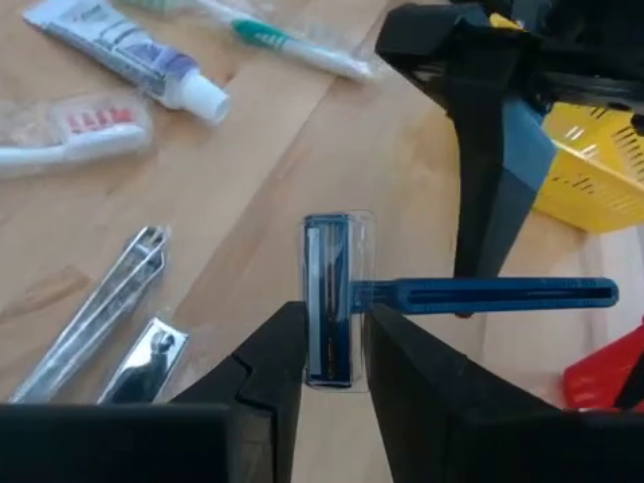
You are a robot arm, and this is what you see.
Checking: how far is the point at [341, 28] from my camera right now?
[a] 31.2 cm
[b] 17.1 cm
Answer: [a]
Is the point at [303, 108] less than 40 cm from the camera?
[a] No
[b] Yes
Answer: [b]
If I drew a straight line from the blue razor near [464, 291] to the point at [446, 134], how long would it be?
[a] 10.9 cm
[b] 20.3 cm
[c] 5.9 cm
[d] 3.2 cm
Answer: [b]
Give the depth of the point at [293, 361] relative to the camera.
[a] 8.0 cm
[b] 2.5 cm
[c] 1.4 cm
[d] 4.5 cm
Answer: [a]
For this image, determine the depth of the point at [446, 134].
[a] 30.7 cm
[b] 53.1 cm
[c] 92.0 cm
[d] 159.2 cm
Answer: [a]
